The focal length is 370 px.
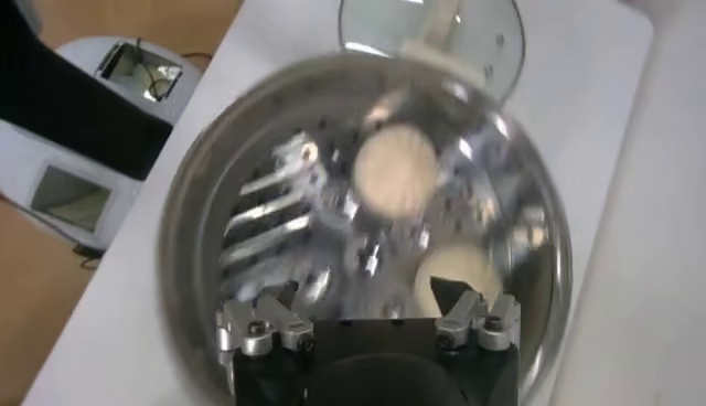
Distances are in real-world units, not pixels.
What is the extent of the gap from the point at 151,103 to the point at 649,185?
45.67 inches

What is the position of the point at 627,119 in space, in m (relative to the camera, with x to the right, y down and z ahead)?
(0.410, -0.133, 0.550)

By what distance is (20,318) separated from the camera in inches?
44.08

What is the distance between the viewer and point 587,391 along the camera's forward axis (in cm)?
47.2

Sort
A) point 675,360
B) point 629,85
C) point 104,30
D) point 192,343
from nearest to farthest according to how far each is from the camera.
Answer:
point 192,343, point 675,360, point 629,85, point 104,30

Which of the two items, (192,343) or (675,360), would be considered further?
(675,360)

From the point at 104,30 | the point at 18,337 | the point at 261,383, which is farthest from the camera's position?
the point at 104,30

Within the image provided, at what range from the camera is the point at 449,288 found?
209 millimetres

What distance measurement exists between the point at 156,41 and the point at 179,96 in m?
0.425

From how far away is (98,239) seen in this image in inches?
36.58

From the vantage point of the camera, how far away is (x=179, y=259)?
0.256 meters

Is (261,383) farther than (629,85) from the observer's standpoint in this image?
No

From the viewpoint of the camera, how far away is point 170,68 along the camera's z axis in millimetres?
1074

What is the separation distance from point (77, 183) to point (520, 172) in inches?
45.71

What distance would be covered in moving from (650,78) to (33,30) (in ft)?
3.482

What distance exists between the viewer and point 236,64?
0.494 metres

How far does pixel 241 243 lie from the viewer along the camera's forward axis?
314 mm

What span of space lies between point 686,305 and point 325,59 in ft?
1.937

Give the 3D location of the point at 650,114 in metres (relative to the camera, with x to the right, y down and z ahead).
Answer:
(0.449, -0.143, 0.556)

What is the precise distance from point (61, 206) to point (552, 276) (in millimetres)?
1206

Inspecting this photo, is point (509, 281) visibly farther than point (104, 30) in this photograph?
No

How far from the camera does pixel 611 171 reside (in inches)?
20.94

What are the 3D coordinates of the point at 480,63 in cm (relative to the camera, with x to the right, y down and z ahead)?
(18.2, -21.2, 53.7)
